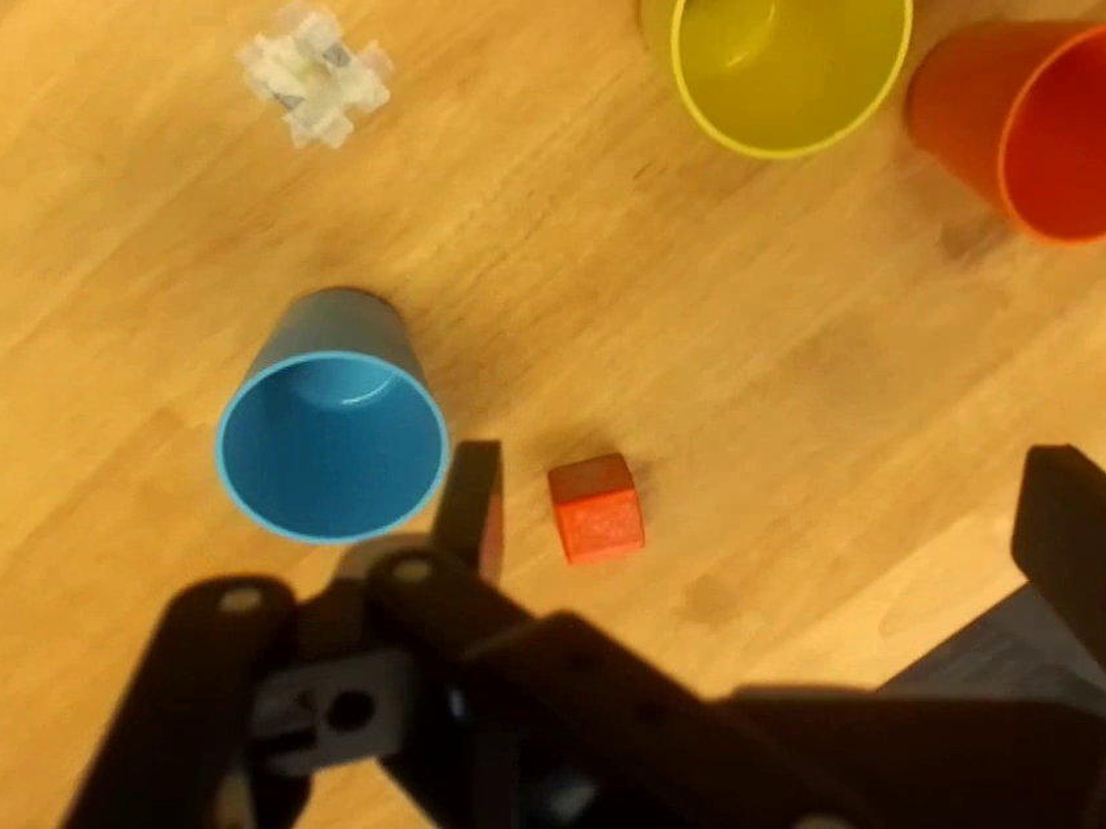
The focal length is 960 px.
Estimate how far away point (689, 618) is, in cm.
50.8
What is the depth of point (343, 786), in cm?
52.2
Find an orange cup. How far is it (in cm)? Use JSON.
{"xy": [1101, 133], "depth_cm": 37.4}
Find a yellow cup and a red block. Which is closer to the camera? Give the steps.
Yellow cup: at (781, 34), depth ≈ 36.6 cm
Red block: at (597, 513), depth ≈ 43.1 cm
Depths: 36.6 < 43.1
Answer: yellow cup
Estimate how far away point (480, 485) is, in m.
0.138
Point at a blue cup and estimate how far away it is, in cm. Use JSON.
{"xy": [331, 450], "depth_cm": 38.6}
